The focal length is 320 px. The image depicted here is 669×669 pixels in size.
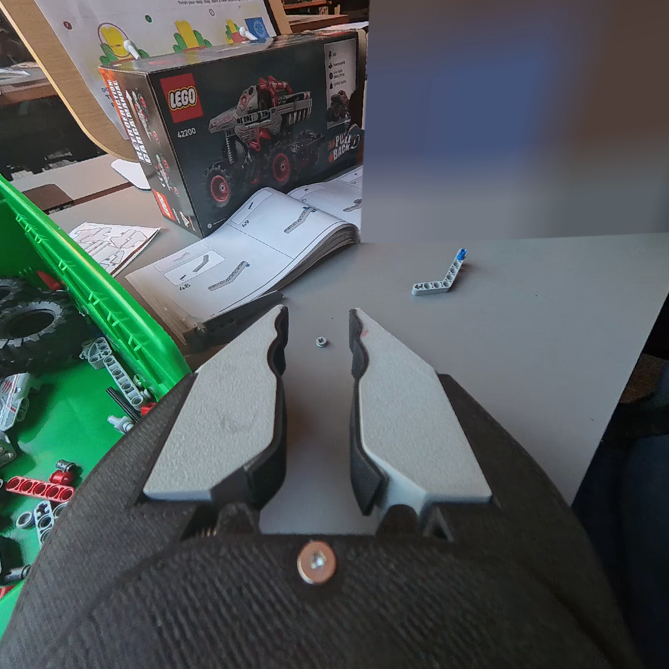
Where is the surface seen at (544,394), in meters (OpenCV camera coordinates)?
(0.130, 0.038, 0.206)

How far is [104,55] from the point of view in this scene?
0.323 m

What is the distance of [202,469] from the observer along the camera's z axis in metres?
0.066

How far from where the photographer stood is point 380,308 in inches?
10.36

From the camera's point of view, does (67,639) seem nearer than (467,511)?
Yes

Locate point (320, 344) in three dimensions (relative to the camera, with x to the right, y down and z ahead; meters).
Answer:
(-0.011, 0.008, 0.233)

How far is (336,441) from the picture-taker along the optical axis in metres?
0.185

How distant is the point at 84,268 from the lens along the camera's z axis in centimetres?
13.6

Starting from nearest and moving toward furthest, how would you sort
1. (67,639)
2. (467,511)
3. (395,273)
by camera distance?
(67,639) → (467,511) → (395,273)

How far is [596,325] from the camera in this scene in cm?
24.5

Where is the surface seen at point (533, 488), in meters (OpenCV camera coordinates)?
(0.040, 0.031, 0.066)

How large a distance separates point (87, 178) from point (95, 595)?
610mm

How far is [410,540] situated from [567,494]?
0.530ft

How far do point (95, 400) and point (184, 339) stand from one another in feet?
0.227

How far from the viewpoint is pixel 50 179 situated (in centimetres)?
47.5

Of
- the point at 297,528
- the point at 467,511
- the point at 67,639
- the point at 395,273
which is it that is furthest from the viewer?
the point at 395,273

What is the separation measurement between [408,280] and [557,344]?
12.0 centimetres

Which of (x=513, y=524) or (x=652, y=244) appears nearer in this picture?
(x=513, y=524)

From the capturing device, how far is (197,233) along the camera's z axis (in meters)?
0.341

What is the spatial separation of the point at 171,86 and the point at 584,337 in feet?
1.214

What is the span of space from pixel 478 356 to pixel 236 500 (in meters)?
0.204

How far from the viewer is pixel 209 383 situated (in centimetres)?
8.8

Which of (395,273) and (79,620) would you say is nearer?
(79,620)
